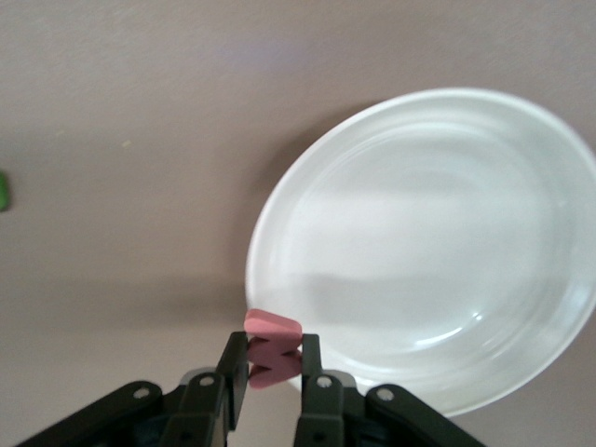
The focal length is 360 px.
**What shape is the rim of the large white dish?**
The rim of the dish is round.

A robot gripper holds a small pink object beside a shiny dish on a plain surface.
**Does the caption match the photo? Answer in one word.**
Yes

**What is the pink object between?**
The two black gripper fingers

**what is distance of the beige plate at (438, 234) to the camera
Reply in plain English.**
The depth of the beige plate at (438, 234) is 0.208 m.

**whats closer to the camera point (60, 241) or point (163, 35)
Reply in plain English.**
Between point (60, 241) and point (163, 35), the one closer to the camera is point (163, 35).

**What's the camera depth reading for point (427, 376)? Reply in plain English.**
From the lens, point (427, 376) is about 0.236 m away.

